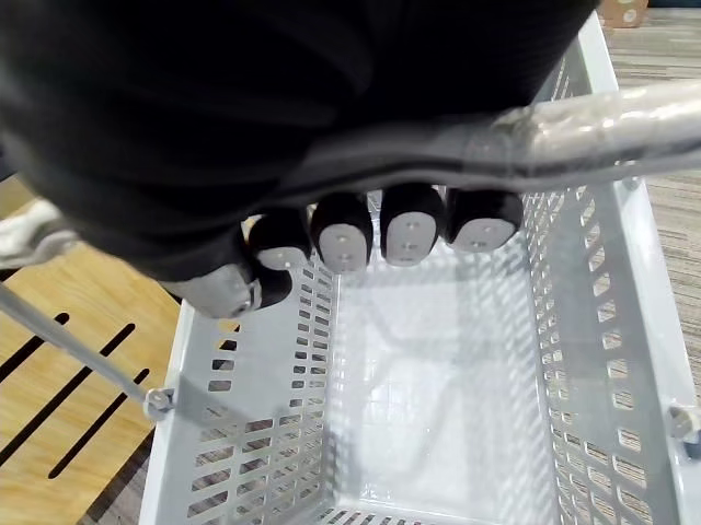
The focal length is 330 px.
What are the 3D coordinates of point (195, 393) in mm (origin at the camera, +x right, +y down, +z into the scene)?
(-90, 73, 204)

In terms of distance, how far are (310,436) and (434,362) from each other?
14.2cm

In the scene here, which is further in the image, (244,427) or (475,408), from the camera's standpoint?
(475,408)

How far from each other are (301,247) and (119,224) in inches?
1.66

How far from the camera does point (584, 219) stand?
6.60 inches

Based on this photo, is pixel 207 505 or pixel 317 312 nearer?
pixel 207 505

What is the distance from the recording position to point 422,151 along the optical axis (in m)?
0.07

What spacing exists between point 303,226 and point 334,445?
312 millimetres

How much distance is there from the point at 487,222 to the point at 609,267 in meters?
0.10

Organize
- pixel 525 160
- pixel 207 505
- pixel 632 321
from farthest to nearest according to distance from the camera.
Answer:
1. pixel 207 505
2. pixel 632 321
3. pixel 525 160

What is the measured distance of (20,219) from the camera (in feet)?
0.29

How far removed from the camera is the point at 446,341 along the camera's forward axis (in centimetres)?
33.9

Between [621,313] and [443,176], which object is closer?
[443,176]

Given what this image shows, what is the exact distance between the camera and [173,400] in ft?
0.63

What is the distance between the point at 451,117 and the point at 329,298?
0.31m

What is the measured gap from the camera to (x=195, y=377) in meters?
0.20

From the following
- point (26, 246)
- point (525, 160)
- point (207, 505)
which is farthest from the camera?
point (207, 505)

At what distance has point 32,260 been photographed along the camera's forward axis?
0.09 metres

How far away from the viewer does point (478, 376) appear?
1.052ft

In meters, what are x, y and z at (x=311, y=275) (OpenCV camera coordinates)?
(-0.031, 0.000, 0.337)

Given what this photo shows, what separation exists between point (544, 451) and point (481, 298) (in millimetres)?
143

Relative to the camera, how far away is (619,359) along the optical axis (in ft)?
0.46

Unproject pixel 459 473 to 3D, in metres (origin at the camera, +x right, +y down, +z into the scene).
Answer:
(0.108, 0.182, 0.303)
